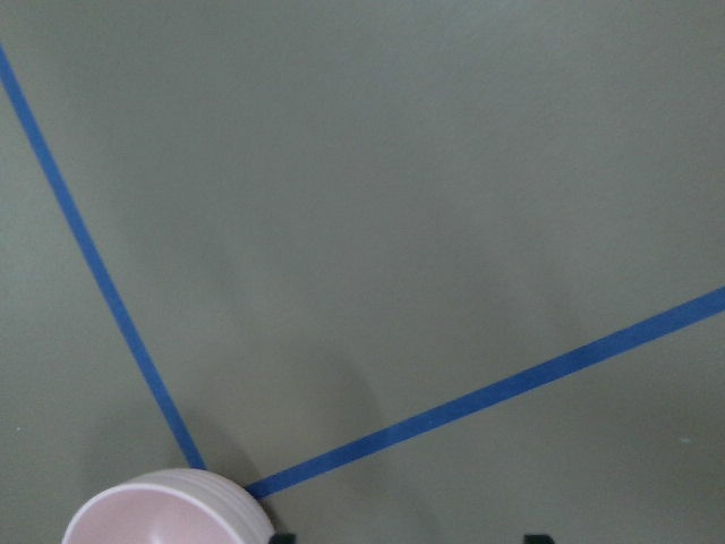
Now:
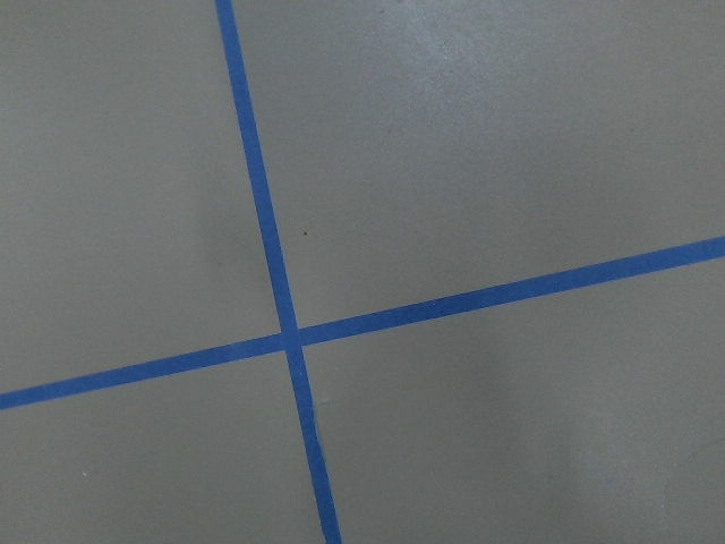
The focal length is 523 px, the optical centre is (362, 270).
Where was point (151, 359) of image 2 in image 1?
out of view
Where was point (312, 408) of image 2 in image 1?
out of view
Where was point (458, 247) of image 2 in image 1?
out of view
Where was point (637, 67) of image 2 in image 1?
out of view
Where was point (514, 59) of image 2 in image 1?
out of view
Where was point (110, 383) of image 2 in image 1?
[703, 316]
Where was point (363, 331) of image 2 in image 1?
out of view
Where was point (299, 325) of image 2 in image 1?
out of view
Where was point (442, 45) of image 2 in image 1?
out of view
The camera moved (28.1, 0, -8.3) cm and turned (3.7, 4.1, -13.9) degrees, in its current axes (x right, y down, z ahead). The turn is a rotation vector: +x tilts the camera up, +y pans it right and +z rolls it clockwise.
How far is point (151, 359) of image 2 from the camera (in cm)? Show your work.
In image 1: out of view, so can't triangulate
Estimated depth ≈ 31.9 cm
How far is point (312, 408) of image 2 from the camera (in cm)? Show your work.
In image 1: out of view, so can't triangulate
Estimated depth ≈ 30.0 cm
